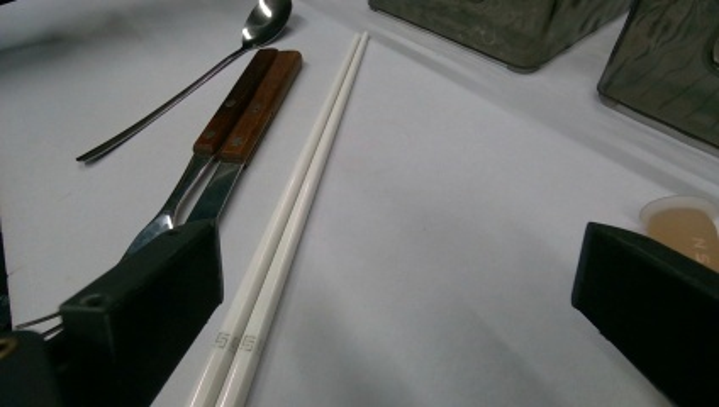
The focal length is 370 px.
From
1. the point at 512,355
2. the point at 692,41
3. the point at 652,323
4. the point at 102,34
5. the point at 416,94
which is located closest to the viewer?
the point at 652,323

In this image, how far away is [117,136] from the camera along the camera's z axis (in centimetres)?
22.2

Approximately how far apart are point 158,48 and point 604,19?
31.9 cm

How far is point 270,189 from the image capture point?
6.93 inches

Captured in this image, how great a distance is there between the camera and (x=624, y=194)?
0.480ft

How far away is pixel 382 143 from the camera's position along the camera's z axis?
0.608ft

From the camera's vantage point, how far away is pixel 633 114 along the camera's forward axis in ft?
0.566

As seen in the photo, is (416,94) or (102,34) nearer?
(416,94)

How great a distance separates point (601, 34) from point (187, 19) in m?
0.321

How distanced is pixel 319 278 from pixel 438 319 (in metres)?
0.046

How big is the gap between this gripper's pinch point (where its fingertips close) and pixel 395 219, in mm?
43

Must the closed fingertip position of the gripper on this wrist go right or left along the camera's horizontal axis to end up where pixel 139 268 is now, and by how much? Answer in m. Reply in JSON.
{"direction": "left", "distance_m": 0.047}

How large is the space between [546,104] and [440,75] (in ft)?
0.200

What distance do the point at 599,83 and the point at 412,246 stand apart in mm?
128

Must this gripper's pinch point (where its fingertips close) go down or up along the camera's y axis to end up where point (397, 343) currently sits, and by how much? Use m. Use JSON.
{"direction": "down", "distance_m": 0.040}

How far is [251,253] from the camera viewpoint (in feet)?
0.505

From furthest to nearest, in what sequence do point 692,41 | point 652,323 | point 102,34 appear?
1. point 102,34
2. point 692,41
3. point 652,323

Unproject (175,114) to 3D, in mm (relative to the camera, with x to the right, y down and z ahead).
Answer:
(-115, -56, 229)

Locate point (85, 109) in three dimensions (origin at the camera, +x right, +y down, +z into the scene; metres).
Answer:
(-0.187, -0.064, 0.250)

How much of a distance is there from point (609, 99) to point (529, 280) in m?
0.111

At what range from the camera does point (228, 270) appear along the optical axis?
0.150 m

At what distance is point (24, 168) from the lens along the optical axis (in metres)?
0.216

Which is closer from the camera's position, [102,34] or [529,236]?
[529,236]

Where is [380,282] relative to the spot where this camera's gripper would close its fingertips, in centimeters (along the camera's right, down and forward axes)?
(-0.1, 2.3, 2.5)

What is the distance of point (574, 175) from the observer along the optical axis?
156mm

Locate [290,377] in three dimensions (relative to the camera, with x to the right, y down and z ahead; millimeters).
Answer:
(-22, 57, 120)

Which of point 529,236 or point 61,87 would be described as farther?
point 61,87
